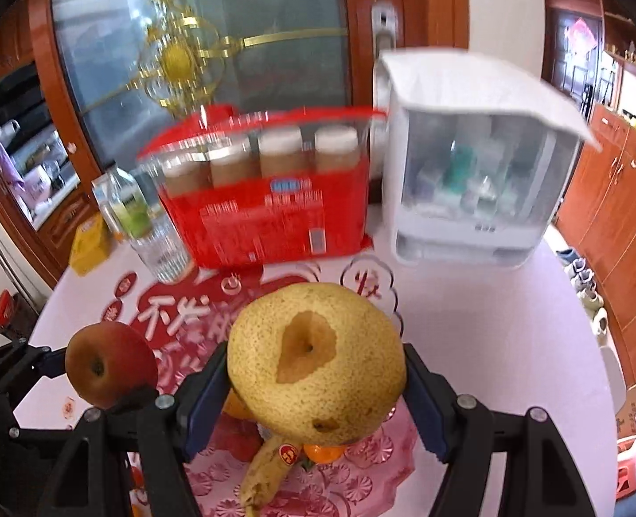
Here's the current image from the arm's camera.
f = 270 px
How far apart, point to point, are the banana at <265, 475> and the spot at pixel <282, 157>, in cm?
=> about 34.2 cm
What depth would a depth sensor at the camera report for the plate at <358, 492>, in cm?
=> about 16.7 cm
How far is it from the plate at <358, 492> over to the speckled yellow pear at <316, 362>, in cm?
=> about 18.9 cm
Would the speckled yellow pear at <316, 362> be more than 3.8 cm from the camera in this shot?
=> yes
